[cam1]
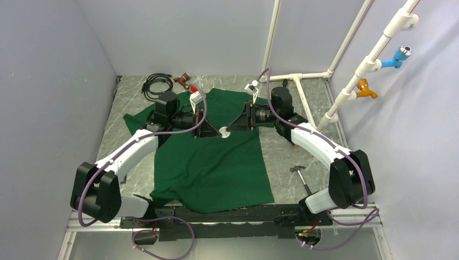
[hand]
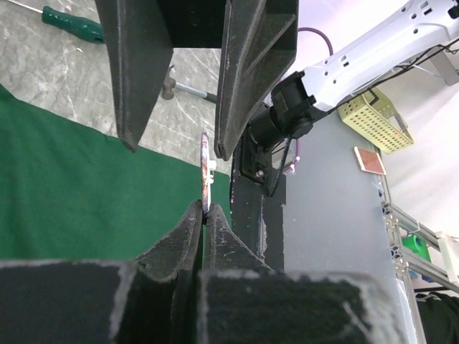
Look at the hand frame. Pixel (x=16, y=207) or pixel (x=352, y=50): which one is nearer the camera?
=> pixel (x=16, y=207)
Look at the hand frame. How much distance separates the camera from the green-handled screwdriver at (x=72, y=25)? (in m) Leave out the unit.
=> 0.417
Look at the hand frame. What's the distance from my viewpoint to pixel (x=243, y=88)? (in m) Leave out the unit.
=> 0.140
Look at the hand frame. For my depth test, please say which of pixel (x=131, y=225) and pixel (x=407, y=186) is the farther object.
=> pixel (x=407, y=186)
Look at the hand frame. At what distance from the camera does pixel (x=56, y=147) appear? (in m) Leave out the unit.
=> 0.349
